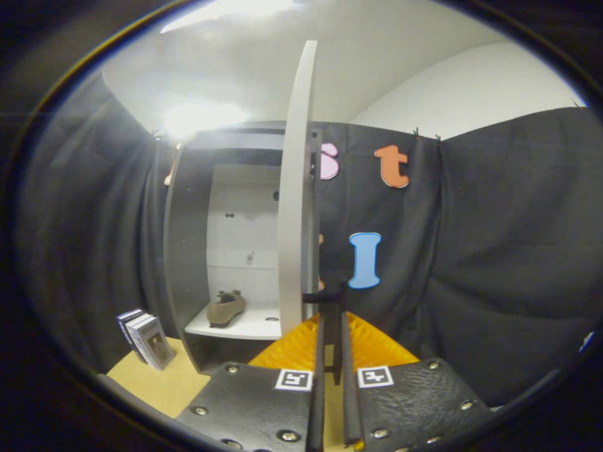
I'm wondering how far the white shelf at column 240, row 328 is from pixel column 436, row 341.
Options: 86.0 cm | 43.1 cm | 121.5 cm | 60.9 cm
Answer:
86.0 cm
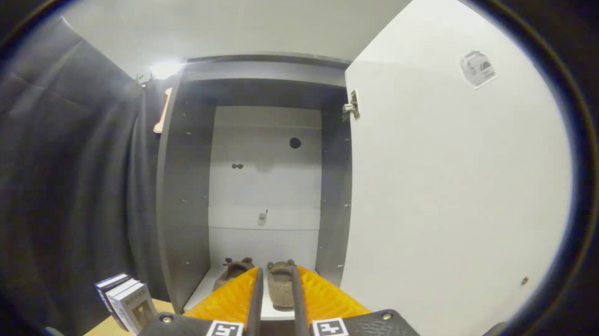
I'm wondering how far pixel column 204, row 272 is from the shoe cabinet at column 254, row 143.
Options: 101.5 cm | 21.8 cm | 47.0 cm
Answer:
47.0 cm
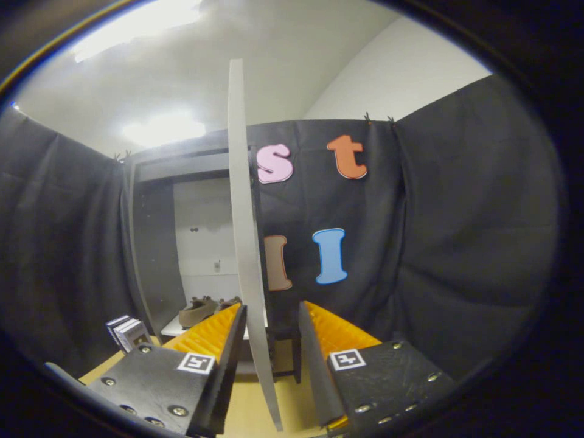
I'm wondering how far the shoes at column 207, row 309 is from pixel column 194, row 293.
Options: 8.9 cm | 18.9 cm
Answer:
18.9 cm
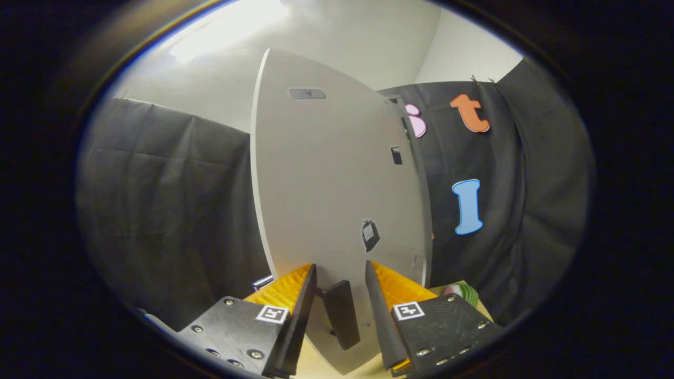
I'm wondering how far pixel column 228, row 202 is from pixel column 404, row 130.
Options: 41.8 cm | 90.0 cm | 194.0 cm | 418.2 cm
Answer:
90.0 cm
